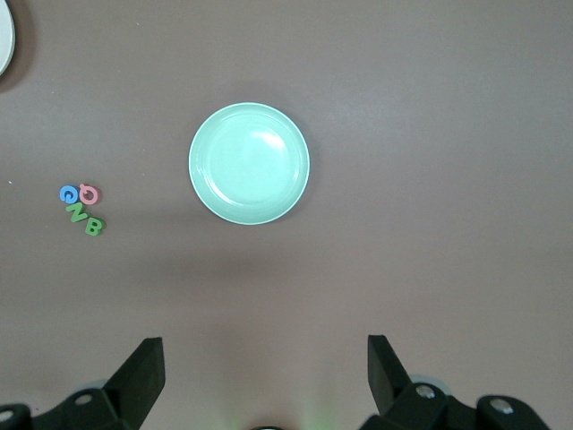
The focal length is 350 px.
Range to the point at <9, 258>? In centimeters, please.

62.9cm.

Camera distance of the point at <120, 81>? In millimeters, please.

572mm.

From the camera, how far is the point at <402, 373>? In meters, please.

0.116m.

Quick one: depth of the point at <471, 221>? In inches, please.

23.7in.

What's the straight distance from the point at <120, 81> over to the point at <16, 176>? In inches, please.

9.9in.

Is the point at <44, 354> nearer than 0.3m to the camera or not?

No.

